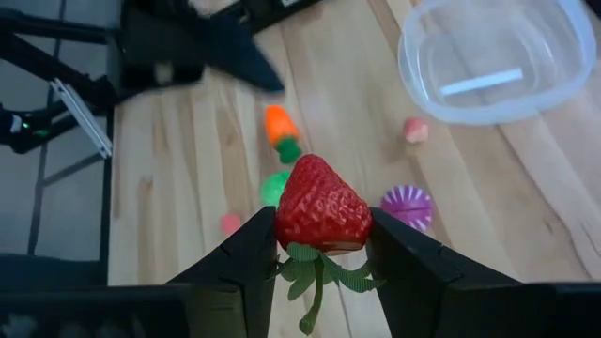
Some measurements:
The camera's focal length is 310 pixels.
I need the actual distance from the red strawberry seen at (320, 207) to the point at (337, 43), not the on-screen one. In cm, please. Digits only.
41.7

Say which is more distant from the camera: the point at (432, 179) or the red strawberry seen at (320, 207).
point at (432, 179)

What's farther from the viewpoint: the point at (555, 21) or the point at (259, 53)?
point at (555, 21)

how far is it the point at (239, 40) to the point at (140, 71)
In cm, please. Digits only.
6.3

depth from camera for the point at (361, 286)
In cm, please. Digits only.
9.0

